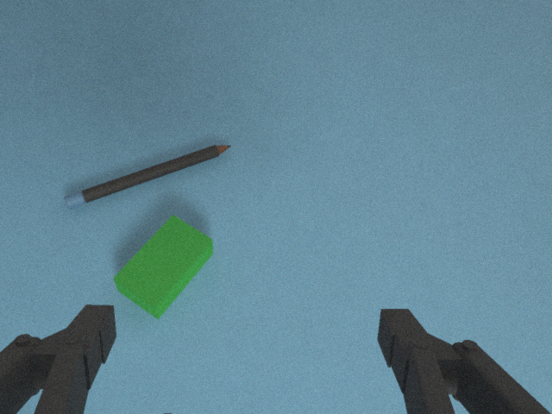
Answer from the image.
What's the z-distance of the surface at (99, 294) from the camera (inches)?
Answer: 12.6 in.
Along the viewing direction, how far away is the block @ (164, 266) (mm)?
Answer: 315 mm.
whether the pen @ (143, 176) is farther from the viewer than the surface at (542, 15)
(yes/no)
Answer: No.
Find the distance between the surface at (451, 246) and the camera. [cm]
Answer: 36.8 cm.
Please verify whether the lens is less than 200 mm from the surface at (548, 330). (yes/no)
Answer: No.
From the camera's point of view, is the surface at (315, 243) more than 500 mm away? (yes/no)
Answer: No.
